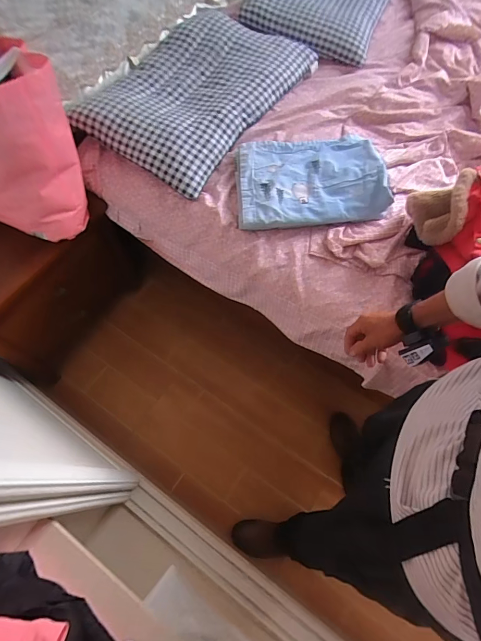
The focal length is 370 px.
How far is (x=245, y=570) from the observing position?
3.398ft

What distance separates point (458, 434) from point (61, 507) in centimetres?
65.1

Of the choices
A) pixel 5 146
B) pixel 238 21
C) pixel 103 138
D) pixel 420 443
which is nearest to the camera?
pixel 420 443

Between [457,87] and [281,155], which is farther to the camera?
[457,87]

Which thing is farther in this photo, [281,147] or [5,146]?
[281,147]

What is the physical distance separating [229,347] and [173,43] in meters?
0.930

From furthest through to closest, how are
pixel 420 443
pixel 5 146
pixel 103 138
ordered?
pixel 103 138, pixel 5 146, pixel 420 443

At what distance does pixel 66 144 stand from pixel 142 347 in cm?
70.8

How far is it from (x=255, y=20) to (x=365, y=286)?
33.01 inches

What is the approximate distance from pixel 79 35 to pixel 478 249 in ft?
3.235

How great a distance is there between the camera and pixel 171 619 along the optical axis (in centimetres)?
95.7

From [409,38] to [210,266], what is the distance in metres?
0.987

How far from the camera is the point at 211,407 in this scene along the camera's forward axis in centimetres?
126.9

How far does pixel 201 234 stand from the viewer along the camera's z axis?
0.923m

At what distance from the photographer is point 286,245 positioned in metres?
0.893

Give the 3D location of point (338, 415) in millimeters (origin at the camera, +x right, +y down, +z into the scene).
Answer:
(333, 321, 1253)

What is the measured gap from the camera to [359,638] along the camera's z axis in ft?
3.219

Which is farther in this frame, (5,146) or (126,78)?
(126,78)

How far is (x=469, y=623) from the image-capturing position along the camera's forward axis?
330 millimetres

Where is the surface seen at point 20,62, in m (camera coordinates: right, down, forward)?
(-0.449, -0.527, 0.743)

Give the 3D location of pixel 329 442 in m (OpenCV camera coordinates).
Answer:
(0.296, 0.407, 1.234)

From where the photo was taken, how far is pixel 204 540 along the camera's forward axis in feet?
3.479

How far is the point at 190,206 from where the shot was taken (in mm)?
920
